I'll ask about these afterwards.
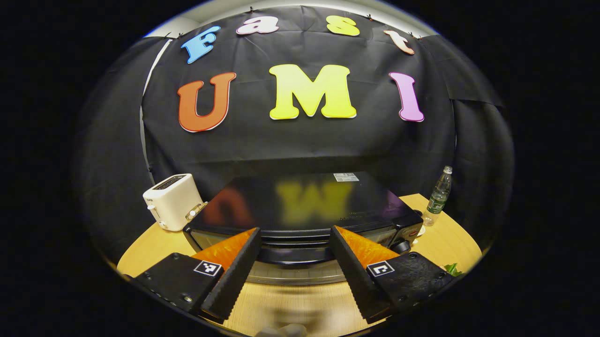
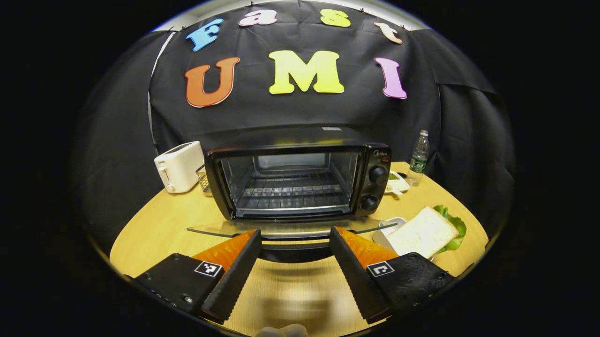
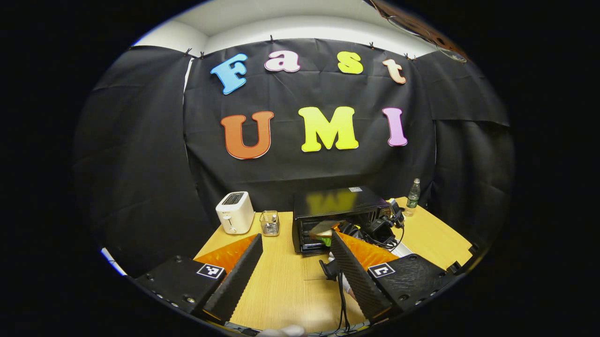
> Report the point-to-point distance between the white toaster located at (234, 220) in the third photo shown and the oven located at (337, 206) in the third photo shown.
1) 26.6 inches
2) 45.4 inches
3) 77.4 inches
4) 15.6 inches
4
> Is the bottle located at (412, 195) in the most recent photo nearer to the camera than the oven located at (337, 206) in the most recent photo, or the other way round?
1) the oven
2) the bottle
1
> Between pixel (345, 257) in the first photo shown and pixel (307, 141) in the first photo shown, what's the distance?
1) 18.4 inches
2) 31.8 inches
1
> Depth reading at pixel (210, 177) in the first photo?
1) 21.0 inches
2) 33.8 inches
1
